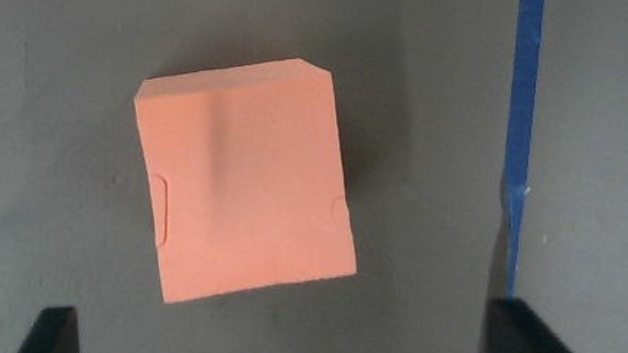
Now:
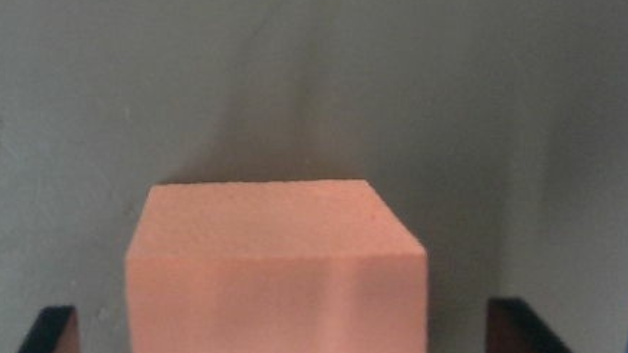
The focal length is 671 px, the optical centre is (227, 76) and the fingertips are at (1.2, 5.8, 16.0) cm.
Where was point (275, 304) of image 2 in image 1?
[237, 119]
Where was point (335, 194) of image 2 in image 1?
[276, 65]
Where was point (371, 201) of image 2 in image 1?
[301, 64]
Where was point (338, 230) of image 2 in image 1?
[276, 75]
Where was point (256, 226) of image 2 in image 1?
[220, 82]
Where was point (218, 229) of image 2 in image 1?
[195, 84]
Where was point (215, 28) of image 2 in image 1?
out of view
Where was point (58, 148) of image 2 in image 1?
[70, 60]
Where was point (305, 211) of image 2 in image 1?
[254, 73]
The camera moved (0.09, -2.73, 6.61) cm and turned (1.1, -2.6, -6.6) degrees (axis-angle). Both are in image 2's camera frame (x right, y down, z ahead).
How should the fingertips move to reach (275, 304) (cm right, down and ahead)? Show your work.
In image 1: (237, 119)
Lens distortion: small
With the camera's turn undone = (237, 119) rotated by (-1.1, 2.6, 6.6) degrees = (262, 135)
Shift in y = 135 - 304 = -169 px
Pixels from centre = 135 - 76 = 59 px
Depth = (focal length * move down - pixels from centre * move ahead) / shift = (671 * (-2.73) - 59 * 6.61) / (-169) = (-1831.83 - 389.99) / (-169) = -2221.82 / (-169) = 13.1 cm
Right of the camera = (x - centre x) * depth / focal length = (275 - 227) * 13.1 / 671 = 0.9 cm
Down from the camera = (y - centre y) * depth / focal length = (304 - 76) * 13.1 / 671 = 4.5 cm
Offset = (right, down, depth) - fingertips = (0.9, 4.5, 13.1) - (1.2, 5.8, 16.0) = (-0.3, -1.3, -2.9) cm
Would the fingertips close on that exact spot? maybe
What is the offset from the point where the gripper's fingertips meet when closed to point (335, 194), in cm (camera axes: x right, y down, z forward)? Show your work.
In image 1: (276, 65)
Lens distortion: small
With the camera's turn undone = (276, 65) rotated by (-1.1, 2.6, 6.6) degrees = (307, 85)
Shift in y = 85 - 194 = -109 px
Pixels from centre = 85 - 76 = 9 px
Depth = (focal length * move down - pixels from centre * move ahead) / shift = (671 * (-2.73) - 9 * 6.61) / (-109) = (-1831.83 - 59.49) / (-109) = -1891.32 / (-109) = 17.4 cm
Right of the camera = (x - centre x) * depth / focal length = (335 - 227) * 17.4 / 671 = 2.8 cm
Down from the camera = (y - centre y) * depth / focal length = (194 - 76) * 17.4 / 671 = 3.1 cm
Offset = (right, down, depth) - fingertips = (2.8, 3.1, 17.4) - (1.2, 5.8, 16.0) = (1.6, -2.7, 1.4) cm
Would the fingertips close on that exact spot? no
